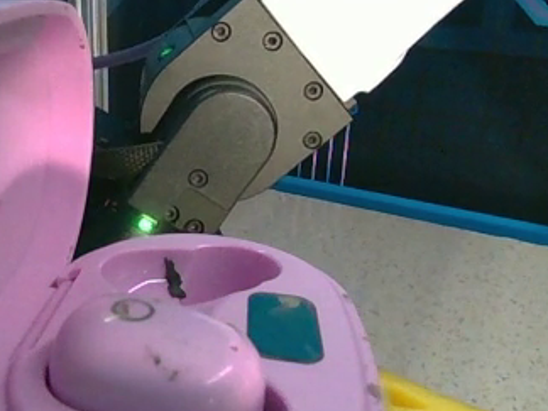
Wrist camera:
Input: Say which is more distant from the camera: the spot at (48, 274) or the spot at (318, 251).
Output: The spot at (318, 251)
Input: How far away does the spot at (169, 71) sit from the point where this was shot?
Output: 21.2 cm
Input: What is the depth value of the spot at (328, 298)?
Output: 8.5 cm
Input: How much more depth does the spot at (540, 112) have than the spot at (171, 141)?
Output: 50.1 cm
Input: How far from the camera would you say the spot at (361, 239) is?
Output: 65.9 cm
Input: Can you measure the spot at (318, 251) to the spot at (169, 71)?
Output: 43.2 cm
